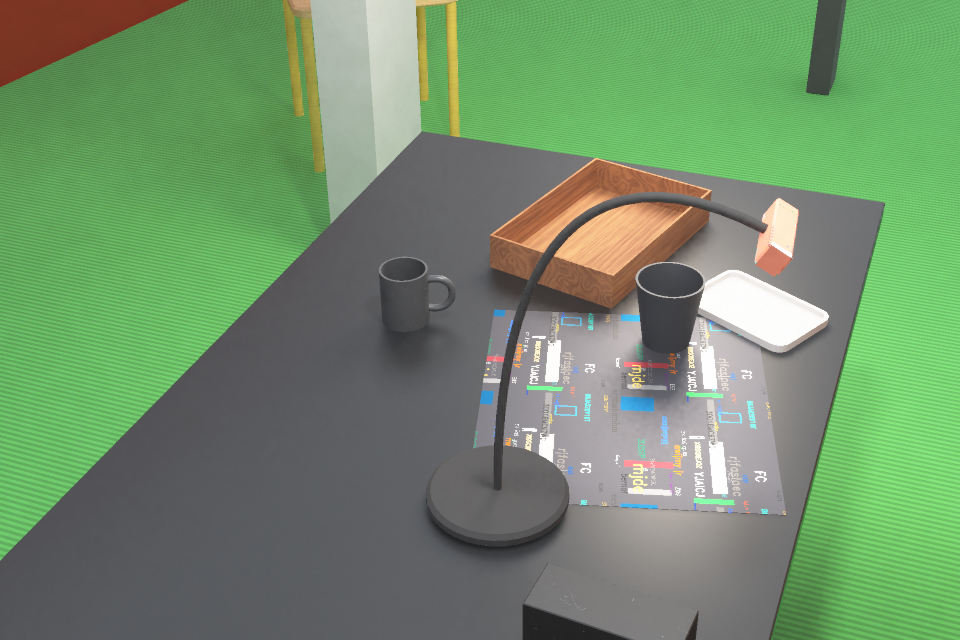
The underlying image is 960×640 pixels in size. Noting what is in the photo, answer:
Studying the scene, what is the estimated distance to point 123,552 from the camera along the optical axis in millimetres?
1382

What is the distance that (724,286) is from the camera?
1806mm

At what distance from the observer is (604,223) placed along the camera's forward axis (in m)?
1.963

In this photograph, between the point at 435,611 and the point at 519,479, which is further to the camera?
the point at 519,479

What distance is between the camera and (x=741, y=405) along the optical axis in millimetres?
1581

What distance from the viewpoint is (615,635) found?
1.186m

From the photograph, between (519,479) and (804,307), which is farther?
(804,307)

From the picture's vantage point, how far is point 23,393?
2666 mm

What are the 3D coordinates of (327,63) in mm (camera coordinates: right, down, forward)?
(-331, -557, 2793)

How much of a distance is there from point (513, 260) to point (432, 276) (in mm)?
166

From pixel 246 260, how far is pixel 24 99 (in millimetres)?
1287

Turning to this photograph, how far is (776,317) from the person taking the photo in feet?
5.704

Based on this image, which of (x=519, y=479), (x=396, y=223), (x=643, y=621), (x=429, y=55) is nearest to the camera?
(x=643, y=621)

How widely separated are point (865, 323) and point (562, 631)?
71.45 inches

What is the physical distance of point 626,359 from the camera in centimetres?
166.6

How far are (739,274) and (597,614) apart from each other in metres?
0.748

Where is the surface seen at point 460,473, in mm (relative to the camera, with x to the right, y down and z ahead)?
(-22, 173, 1454)
